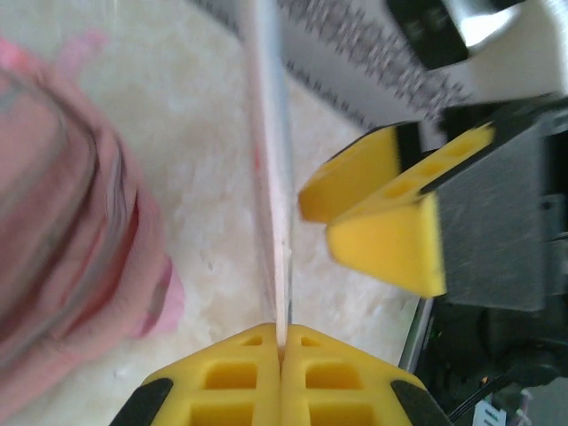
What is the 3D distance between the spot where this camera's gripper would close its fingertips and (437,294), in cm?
5.0

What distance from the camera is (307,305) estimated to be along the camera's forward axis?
358 millimetres

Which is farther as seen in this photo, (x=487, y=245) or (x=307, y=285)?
(x=307, y=285)

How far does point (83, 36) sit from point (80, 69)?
2.36 inches

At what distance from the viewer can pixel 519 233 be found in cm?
10.3

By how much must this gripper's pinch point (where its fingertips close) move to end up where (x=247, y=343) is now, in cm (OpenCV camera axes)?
(-0.8, -0.5, -1.3)

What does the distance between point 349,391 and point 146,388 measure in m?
0.036

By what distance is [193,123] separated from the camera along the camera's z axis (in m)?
0.421

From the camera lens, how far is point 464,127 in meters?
0.154

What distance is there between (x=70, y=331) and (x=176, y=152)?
8.77 inches

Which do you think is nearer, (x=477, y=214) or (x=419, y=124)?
(x=477, y=214)

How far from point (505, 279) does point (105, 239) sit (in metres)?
0.246

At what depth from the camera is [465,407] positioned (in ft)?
1.121

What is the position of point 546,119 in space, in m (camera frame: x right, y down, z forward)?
(0.077, -0.028, 0.099)

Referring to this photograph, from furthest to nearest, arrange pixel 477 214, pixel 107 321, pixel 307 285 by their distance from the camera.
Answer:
1. pixel 307 285
2. pixel 107 321
3. pixel 477 214

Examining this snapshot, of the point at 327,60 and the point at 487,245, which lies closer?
the point at 487,245

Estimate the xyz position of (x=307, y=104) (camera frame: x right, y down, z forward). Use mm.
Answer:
(44, -167, 521)

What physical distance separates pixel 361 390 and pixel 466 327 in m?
0.343

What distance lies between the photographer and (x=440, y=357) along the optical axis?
371mm

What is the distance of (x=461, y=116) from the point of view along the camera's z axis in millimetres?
154

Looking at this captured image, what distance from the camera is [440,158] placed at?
0.374 ft

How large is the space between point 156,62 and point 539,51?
0.433 metres

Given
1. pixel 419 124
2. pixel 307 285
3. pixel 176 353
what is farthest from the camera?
pixel 307 285

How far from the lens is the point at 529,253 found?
104mm

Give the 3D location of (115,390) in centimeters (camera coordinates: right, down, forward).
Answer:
(-12.4, 13.2, 26.3)

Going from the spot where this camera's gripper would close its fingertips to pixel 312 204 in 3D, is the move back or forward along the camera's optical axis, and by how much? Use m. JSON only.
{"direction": "forward", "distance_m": 0.086}

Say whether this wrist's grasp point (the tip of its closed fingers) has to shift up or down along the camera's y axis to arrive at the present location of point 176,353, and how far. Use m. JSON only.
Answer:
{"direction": "down", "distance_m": 0.082}
